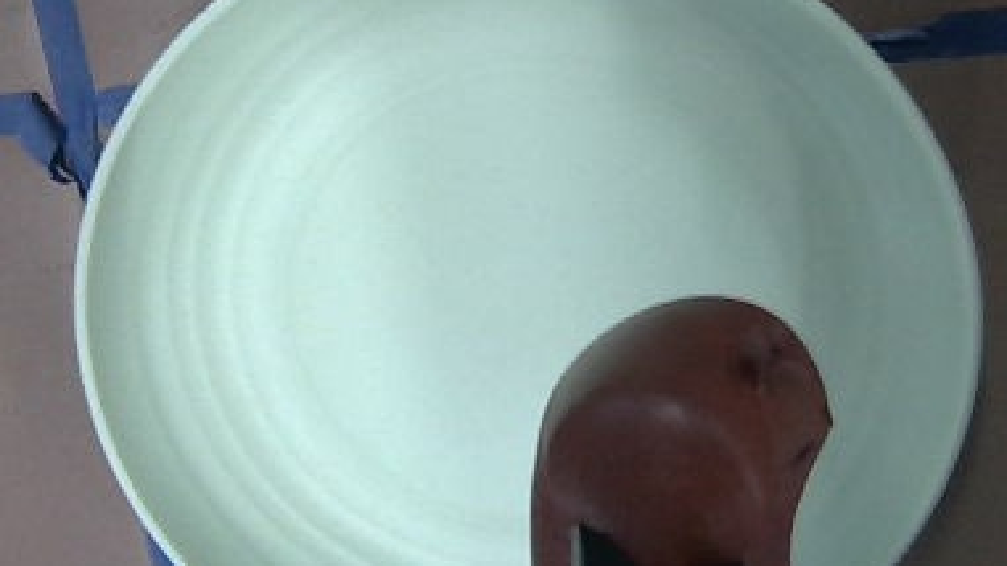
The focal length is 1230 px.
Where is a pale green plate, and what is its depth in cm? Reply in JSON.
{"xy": [471, 130], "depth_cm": 28.8}
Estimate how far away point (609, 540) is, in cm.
14.8
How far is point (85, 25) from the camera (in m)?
0.294
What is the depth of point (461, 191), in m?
0.292
